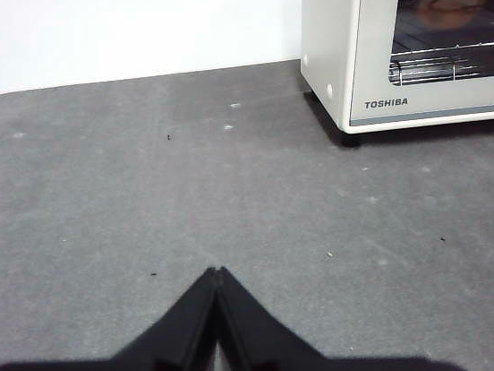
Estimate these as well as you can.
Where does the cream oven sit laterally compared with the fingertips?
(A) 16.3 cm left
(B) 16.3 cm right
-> (B)
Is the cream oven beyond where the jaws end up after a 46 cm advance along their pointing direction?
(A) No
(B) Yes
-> (A)
